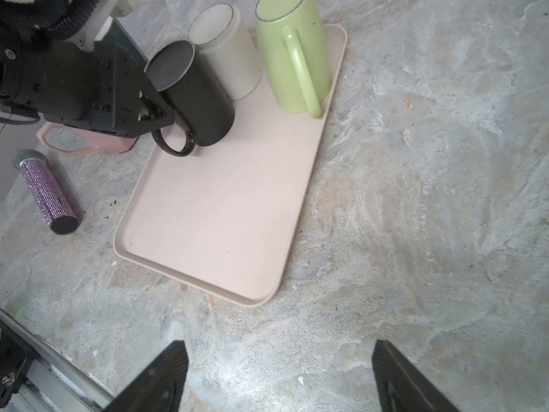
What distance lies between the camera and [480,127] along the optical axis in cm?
24.2

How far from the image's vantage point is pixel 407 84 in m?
0.29

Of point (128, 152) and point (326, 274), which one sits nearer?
point (326, 274)

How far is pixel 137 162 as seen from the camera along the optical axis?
41.2cm

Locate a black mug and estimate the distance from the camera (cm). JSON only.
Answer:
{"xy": [196, 103], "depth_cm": 30.0}

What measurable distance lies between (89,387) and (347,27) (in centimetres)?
58.1

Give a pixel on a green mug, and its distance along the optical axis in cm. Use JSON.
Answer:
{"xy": [292, 60], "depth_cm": 25.5}

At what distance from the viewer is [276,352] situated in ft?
0.74

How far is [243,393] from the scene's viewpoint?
22.1cm

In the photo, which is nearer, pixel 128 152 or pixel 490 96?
pixel 490 96

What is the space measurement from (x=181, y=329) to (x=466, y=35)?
1.553 ft

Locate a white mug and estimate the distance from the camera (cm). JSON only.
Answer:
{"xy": [228, 54], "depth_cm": 31.9}

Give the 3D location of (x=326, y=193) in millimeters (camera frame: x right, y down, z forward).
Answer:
(60, -12, 271)

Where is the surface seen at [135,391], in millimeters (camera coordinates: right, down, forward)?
(-40, 50, 63)

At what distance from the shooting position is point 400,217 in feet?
0.77

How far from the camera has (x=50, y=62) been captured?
0.18 metres

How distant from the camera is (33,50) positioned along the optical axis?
17.2cm

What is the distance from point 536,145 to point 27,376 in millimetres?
671

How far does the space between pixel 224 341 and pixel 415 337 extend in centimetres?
18.9

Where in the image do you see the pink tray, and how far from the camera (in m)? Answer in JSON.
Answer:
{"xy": [217, 214], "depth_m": 0.309}

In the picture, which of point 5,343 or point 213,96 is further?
point 5,343

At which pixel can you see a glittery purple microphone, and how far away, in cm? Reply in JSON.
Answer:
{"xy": [46, 193], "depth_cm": 40.6}
